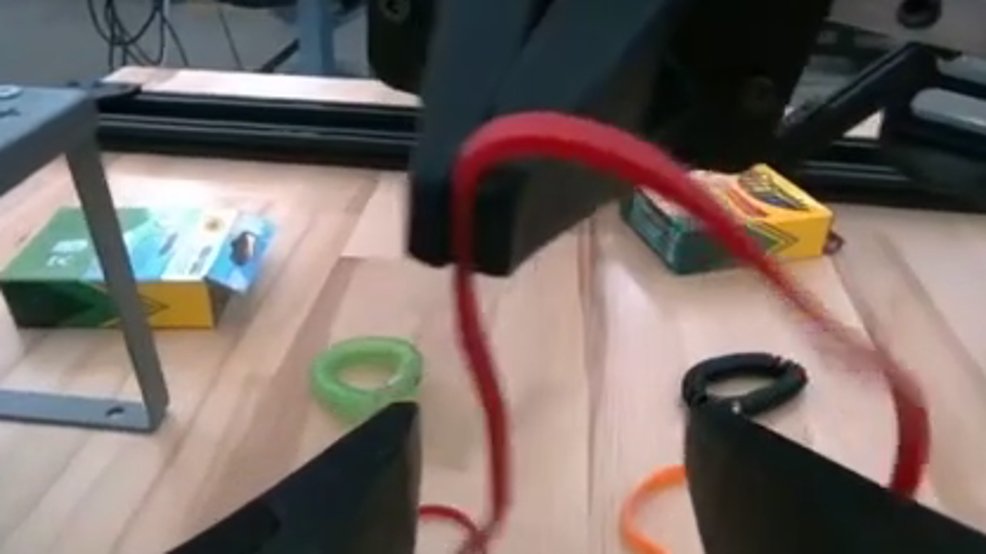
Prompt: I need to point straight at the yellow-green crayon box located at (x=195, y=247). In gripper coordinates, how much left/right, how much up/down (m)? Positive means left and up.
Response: 0.156, -0.044

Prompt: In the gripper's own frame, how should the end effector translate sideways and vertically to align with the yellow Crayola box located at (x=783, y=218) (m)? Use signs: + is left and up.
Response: -0.151, -0.041

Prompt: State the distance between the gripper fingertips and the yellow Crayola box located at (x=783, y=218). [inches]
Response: 13.9

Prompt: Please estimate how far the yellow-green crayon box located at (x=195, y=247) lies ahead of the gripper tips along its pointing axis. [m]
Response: 0.267

